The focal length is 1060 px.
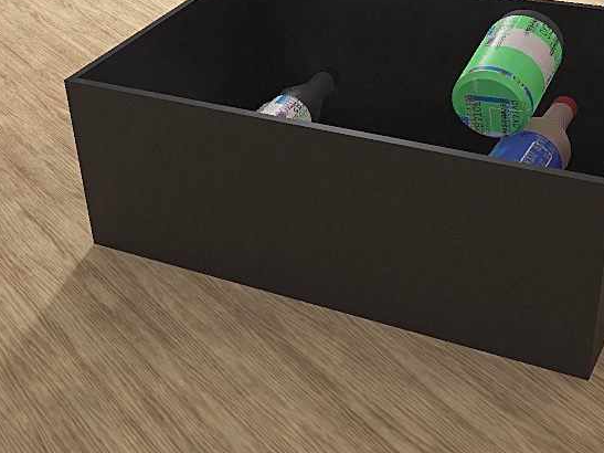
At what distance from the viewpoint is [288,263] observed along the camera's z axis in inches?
45.25

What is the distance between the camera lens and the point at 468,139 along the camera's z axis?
1.426 metres

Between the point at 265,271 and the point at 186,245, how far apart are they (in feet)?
0.343

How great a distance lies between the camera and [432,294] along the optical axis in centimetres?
107.8

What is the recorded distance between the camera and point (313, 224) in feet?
3.624

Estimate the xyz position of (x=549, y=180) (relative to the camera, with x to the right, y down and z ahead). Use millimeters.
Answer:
(219, -41, 950)

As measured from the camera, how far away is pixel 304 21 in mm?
1450

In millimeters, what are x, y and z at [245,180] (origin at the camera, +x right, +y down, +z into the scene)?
(-60, -49, 1117)

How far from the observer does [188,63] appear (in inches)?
54.04

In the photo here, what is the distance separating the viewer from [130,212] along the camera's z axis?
122.6 cm

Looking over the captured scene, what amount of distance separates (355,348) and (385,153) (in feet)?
0.703

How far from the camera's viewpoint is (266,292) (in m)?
1.186

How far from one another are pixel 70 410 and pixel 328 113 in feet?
2.113

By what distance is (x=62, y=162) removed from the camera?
1463mm

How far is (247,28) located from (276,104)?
0.238 m

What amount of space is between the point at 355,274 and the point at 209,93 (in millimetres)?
438

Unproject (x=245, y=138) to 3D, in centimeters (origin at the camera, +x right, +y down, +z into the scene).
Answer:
(-5.8, -9.1, 108.7)
